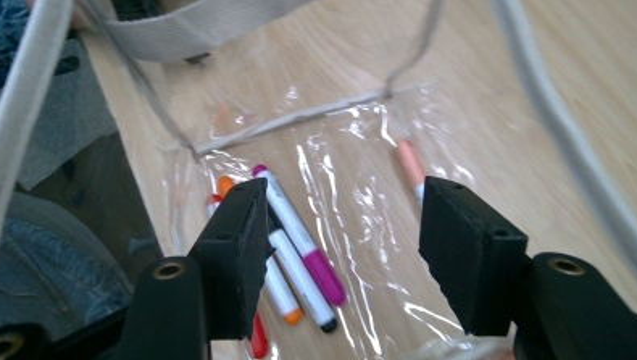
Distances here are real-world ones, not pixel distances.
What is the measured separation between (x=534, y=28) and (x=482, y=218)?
1.301 ft

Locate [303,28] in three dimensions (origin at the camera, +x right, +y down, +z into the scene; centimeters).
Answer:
(-1.5, -16.1, 37.1)

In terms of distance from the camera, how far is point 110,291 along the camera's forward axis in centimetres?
32.1

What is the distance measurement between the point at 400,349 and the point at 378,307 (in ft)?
0.115

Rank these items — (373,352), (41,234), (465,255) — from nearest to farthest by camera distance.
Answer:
(465,255)
(373,352)
(41,234)

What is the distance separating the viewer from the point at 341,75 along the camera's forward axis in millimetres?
353

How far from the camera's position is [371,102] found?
342 mm

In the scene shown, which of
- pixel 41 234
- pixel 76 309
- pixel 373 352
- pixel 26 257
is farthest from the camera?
pixel 41 234

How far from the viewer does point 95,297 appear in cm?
31.2

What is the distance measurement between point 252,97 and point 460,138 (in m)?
0.204

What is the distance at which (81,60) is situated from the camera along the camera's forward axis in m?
0.431

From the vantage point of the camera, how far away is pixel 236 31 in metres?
0.196

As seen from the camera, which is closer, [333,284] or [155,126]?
[333,284]

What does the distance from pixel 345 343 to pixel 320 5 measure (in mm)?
336

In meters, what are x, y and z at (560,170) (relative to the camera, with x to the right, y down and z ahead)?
(0.225, -0.009, 0.325)

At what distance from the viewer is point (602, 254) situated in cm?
30.2

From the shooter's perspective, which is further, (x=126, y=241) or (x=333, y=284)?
(x=126, y=241)

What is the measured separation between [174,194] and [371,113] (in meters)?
0.197

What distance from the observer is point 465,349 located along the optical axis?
10.70 inches

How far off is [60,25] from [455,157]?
0.302 meters

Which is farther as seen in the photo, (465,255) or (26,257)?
(26,257)

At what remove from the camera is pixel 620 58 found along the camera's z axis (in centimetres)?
36.5

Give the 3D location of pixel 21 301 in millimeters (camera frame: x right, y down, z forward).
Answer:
(-224, 91, 261)
